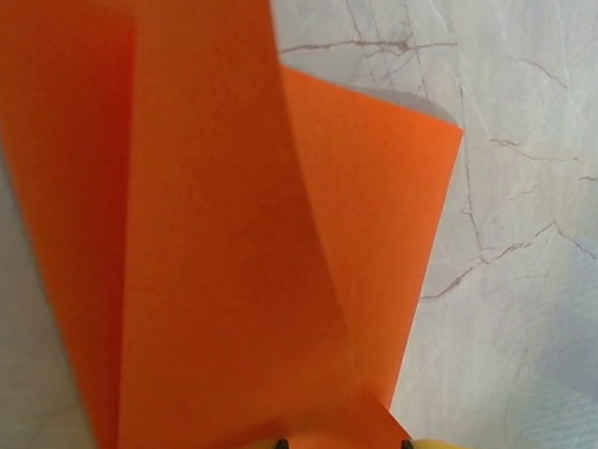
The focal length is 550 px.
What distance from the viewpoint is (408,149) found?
9.1 cm

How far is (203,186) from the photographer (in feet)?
0.22

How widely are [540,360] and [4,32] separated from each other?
0.17m

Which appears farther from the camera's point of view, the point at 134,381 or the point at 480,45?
the point at 480,45

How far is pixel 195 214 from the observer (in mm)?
68

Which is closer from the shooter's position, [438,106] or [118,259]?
[118,259]

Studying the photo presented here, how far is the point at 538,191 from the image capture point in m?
0.13

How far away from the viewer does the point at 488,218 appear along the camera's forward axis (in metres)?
0.12

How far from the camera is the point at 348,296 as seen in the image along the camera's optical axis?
0.297ft

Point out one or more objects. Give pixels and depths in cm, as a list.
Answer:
- paper (235, 259): 7.4 cm

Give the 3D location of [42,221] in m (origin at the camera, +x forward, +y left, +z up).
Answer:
(0.057, 0.026, 0.000)

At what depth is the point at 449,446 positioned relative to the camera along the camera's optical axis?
0.08 meters

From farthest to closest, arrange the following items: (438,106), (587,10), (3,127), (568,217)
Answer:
(568,217) → (587,10) → (438,106) → (3,127)

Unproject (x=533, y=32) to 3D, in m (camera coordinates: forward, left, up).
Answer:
(0.110, -0.048, 0.039)

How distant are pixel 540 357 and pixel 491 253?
64mm

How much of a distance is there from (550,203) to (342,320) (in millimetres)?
78

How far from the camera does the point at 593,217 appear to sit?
6.38 inches

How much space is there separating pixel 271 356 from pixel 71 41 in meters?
0.05
